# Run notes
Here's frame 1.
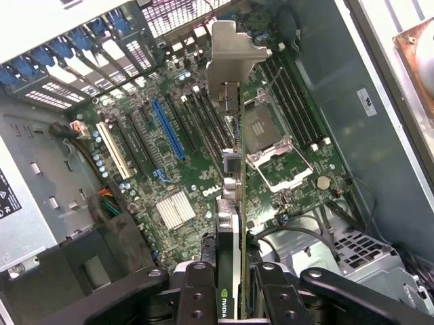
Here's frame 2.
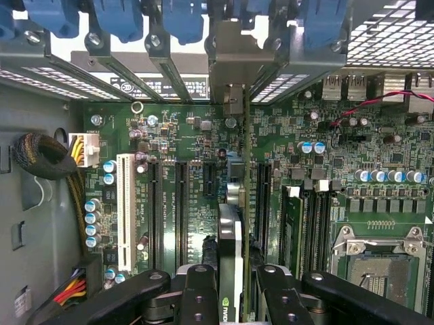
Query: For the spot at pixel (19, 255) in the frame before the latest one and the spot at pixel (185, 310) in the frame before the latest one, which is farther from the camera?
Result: The spot at pixel (19, 255) in the frame before the latest one
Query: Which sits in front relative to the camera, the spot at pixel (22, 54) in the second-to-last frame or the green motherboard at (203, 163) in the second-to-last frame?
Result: The spot at pixel (22, 54) in the second-to-last frame
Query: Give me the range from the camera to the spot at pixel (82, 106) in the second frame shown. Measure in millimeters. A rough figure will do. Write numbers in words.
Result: One hundred ninety-six millimetres
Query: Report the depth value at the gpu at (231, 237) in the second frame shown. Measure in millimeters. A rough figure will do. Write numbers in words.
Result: One hundred twenty-seven millimetres
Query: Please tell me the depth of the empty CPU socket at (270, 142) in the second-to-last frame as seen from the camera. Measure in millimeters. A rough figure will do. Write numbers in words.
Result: Three hundred eighty-five millimetres
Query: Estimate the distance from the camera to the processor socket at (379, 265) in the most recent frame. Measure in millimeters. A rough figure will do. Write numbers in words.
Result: Two hundred ten millimetres
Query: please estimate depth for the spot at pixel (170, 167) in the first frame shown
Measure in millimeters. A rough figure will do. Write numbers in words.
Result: Three hundred eighty-four millimetres
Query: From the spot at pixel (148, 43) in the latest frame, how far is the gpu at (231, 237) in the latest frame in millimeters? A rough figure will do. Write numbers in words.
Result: Eighty-nine millimetres
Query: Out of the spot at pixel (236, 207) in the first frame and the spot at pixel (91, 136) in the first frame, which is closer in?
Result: The spot at pixel (236, 207) in the first frame
